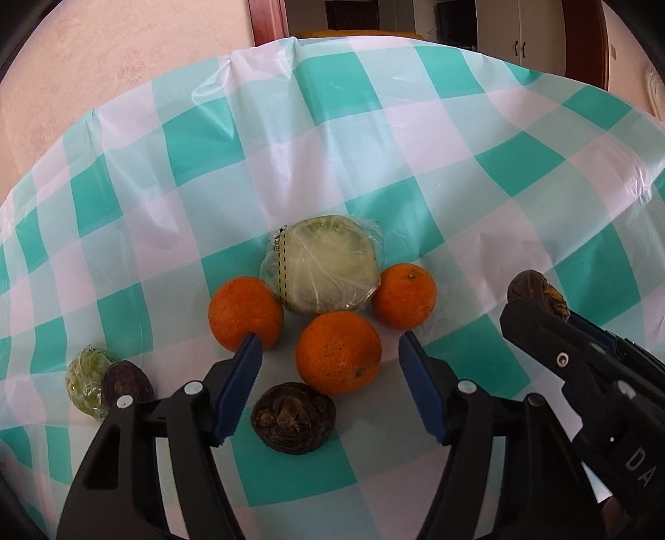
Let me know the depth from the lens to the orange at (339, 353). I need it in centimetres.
10.6 centimetres

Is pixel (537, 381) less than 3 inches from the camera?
Nope

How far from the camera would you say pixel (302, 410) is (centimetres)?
10.2 centimetres

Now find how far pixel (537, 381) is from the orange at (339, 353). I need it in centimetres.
12.6 centimetres

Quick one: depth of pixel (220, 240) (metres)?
0.171 metres

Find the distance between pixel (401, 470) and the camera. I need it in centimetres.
9.3 centimetres

